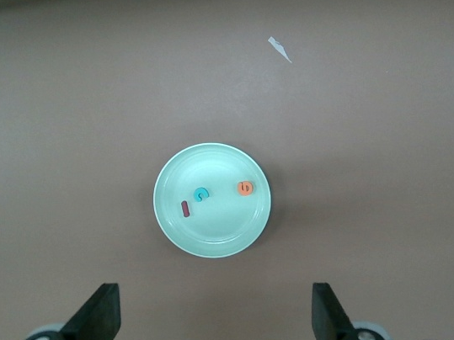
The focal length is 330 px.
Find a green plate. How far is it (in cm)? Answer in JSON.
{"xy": [218, 235], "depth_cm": 57.6}
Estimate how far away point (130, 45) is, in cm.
54.7
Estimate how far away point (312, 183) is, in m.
0.567
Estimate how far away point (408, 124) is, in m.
0.549
